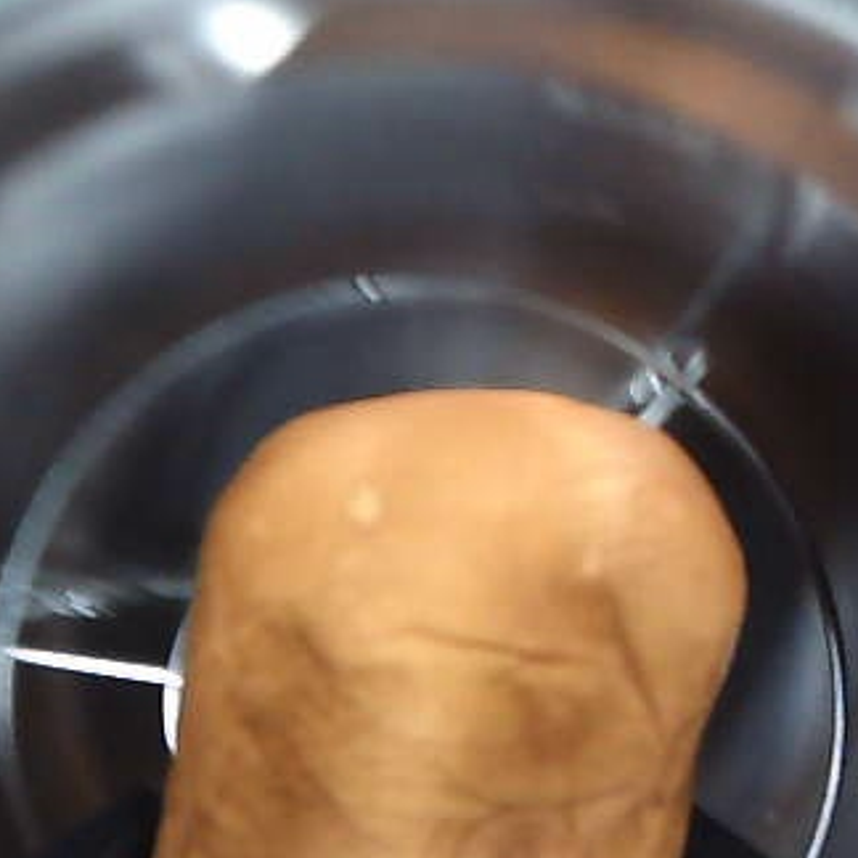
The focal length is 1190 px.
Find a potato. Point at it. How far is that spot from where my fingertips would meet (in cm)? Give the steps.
Where the fingertips would meet: at (401, 825), depth ≈ 12.3 cm
Potato: at (438, 798), depth ≈ 8.6 cm
Forward = object depth − fingertip depth = 8.6 − 12.3 = -3.7 cm
Right of the fingertips ≈ 0.2 cm
Down from the fingertips ≈ -1.1 cm
Straight-line distance = √(forward² + right² + down²) = √((-3.7)² + 0.2² + (-1.1)²) = 3.9 cm
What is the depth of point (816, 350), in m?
0.170
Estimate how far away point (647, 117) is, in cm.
15.8
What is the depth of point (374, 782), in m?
0.087
